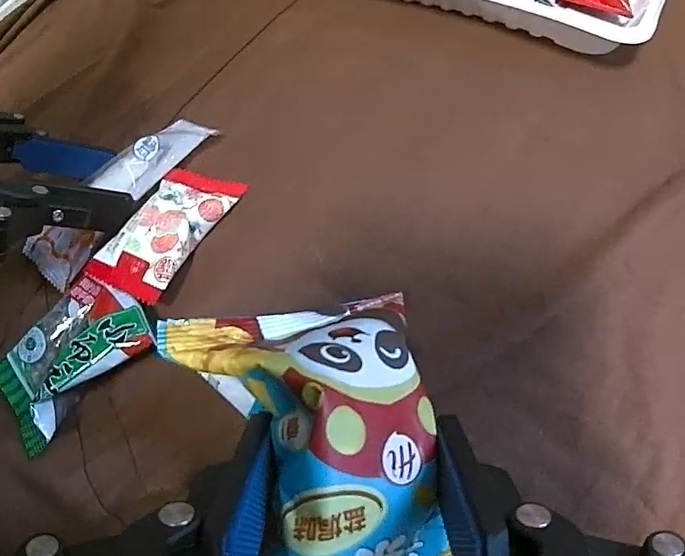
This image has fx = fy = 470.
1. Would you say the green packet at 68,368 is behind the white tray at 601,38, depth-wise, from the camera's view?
No.
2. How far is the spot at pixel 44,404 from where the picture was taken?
It's roughly 14.6 centimeters from the lens.
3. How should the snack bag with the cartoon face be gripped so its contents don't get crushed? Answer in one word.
Gently
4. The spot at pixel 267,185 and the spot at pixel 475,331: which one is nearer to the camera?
The spot at pixel 475,331 is in front.
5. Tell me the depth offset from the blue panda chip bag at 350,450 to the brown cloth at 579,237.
7.4 centimeters behind.
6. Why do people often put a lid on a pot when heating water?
A lid keeps the heat in, so the water boils sooner.
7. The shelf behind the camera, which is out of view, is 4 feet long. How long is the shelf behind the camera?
4 feet
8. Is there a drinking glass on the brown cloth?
No, there is no drinking glass on the cloth.
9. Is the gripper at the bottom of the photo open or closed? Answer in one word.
Open
